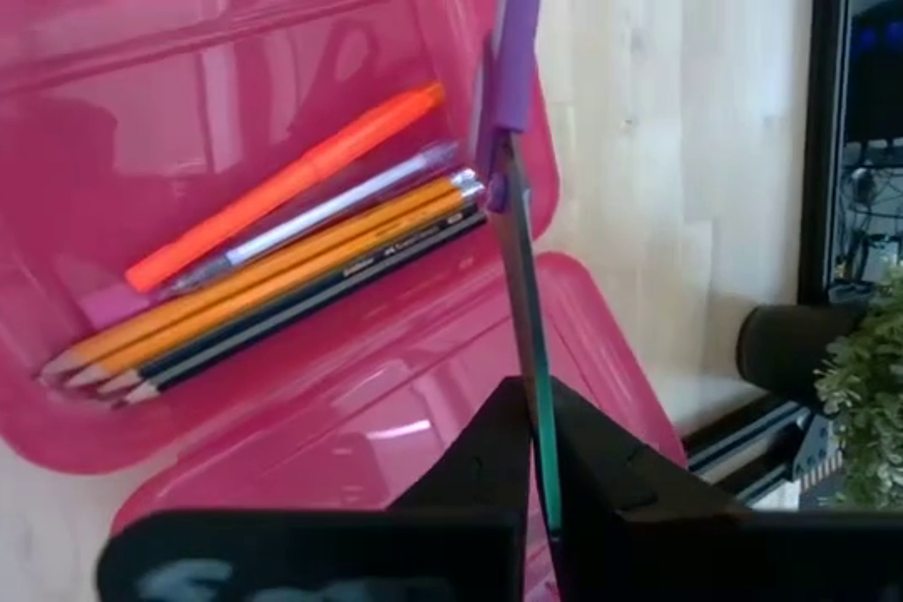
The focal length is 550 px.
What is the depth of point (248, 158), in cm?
20.7
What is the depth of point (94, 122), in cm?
18.0
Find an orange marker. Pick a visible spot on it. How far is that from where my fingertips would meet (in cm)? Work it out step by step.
Where the fingertips would meet: pixel (528, 395), depth: about 10.9 cm
Orange marker: pixel (296, 176), depth: about 21.0 cm
Ahead = object depth - fingertip depth = 21.0 - 10.9 = 10.1 cm
Right of the fingertips: about -8.0 cm
Down from the fingertips: about -6.8 cm
Distance = sqrt(ahead^2 + right^2 + down^2) = sqrt(10.1^2 + (-8.0)^2 + (-6.8)^2) = 14.6 cm
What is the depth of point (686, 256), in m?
0.39
